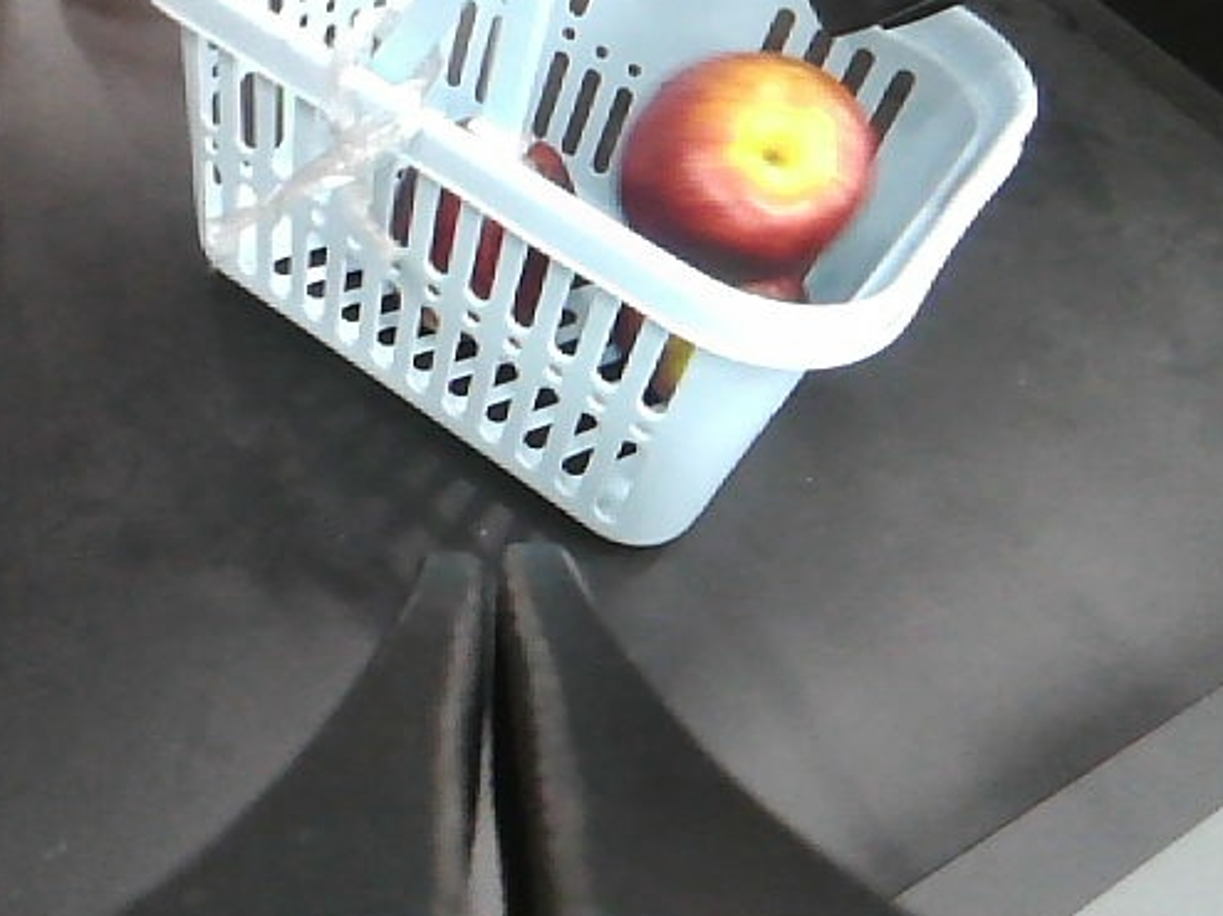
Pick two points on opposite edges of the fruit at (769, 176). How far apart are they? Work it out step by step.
Physical span ≈ 7.7 cm
Opposite edges: (653, 99), (842, 225)
Span in pixels = √((842 - 653)² + (225 - 99)²) = 227 px
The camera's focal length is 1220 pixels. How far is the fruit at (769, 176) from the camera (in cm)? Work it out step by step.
Distance from the camera = focal length × physical span / span in pixels = 1220 × 7.7 / 227 = 41.4 cm
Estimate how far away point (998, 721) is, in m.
0.420
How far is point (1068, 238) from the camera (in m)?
0.604
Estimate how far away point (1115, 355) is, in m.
0.553
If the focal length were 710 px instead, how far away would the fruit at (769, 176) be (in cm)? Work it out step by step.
Distance from the camera = focal length × physical span / span in pixels = 710 × 7.7 / 227 = 24.1 cm
